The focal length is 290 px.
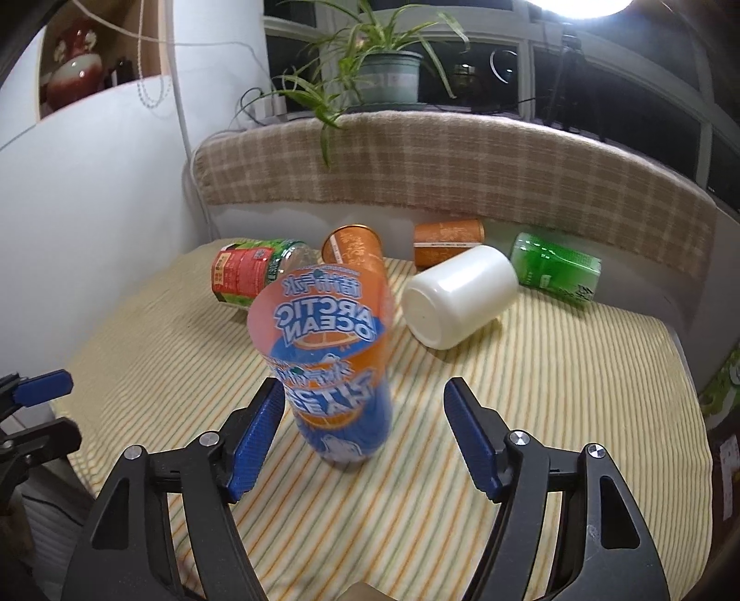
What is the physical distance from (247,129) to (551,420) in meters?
0.731

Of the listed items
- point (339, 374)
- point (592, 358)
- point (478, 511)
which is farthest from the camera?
point (592, 358)

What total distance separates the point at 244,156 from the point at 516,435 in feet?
1.651

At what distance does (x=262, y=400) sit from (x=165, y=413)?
199 millimetres

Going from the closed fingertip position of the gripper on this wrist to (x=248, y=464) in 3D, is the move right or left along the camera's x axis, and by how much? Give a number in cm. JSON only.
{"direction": "left", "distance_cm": 3.6}

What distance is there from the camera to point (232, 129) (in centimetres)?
51.2

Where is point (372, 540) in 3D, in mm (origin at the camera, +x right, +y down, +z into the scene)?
(5, 143, 132)

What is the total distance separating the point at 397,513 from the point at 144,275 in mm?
555

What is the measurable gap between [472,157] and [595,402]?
28.9cm

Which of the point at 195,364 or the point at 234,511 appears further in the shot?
the point at 195,364

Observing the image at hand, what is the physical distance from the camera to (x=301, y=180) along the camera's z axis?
15.52 inches

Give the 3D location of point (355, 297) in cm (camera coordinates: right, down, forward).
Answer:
(-0.4, -0.4, 12.2)

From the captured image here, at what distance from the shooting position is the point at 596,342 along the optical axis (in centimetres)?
22.8

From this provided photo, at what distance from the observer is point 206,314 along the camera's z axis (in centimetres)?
31.2

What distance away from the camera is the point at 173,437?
0.187m

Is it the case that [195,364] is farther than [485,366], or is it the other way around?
[195,364]

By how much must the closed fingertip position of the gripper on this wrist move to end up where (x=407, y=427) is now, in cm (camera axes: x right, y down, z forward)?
(3.0, 5.1, 6.4)

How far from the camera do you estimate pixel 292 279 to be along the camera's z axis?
0.435 feet

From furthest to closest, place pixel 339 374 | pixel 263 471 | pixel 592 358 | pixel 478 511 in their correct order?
pixel 592 358, pixel 263 471, pixel 478 511, pixel 339 374

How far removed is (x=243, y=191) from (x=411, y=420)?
463mm

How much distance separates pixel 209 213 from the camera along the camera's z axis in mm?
520

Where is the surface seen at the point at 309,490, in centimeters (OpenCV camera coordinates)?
(-3.7, 12.3, 16.0)

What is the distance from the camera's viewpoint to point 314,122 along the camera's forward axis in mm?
331

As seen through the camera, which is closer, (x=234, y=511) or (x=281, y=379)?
(x=281, y=379)

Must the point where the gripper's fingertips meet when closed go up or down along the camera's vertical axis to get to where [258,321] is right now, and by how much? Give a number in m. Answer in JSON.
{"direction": "up", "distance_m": 0.031}

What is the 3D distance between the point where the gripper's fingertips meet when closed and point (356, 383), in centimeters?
1.8

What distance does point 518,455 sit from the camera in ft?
0.209
